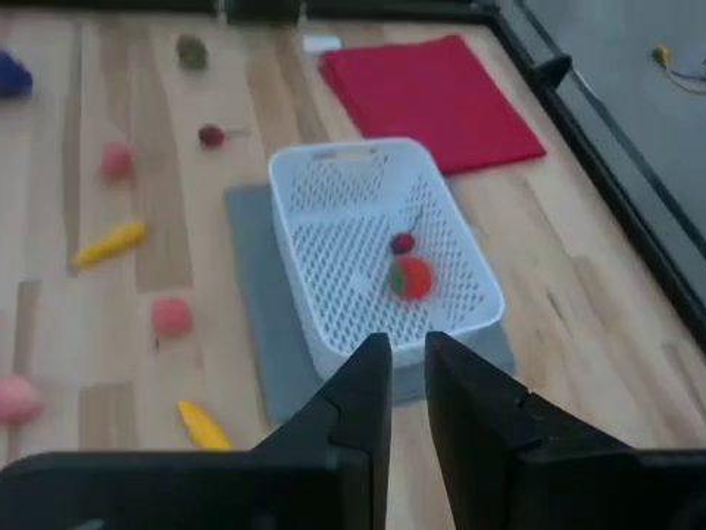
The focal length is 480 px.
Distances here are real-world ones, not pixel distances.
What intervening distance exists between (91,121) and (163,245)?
173mm

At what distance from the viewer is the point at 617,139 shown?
2.305 metres

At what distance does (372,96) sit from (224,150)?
0.673 ft

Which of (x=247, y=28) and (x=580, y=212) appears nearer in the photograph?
(x=580, y=212)

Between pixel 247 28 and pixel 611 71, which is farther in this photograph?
pixel 611 71

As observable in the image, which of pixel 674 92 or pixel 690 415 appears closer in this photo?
pixel 690 415

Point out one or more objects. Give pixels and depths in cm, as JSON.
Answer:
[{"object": "strawberry", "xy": [408, 276], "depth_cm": 42.4}, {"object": "cherry", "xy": [402, 242], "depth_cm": 46.2}]

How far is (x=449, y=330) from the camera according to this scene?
43.1 centimetres

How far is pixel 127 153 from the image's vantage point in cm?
45.6

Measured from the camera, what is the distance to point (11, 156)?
451 mm

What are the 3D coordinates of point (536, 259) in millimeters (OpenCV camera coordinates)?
(199, -5, 513)

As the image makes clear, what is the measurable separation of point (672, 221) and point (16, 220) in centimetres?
239.2

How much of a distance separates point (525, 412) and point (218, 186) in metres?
0.454

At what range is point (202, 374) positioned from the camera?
377 millimetres

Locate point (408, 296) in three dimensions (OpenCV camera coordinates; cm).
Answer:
(5.0, 2.9, 43.0)

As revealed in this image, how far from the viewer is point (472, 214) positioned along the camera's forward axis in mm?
532

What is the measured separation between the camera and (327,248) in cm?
46.1

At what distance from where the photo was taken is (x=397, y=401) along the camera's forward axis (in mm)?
394
